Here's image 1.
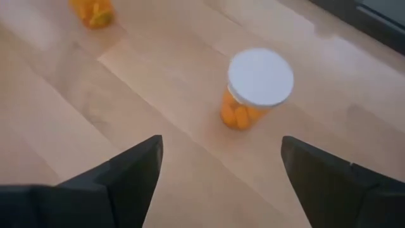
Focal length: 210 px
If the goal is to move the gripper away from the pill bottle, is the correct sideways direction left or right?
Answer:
Right.
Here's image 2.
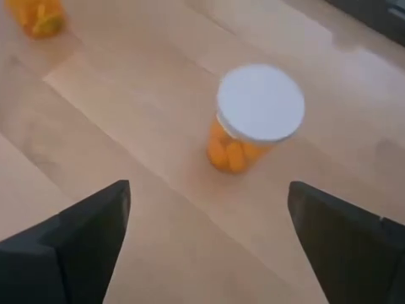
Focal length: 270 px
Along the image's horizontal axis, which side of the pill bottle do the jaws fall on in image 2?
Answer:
Right.
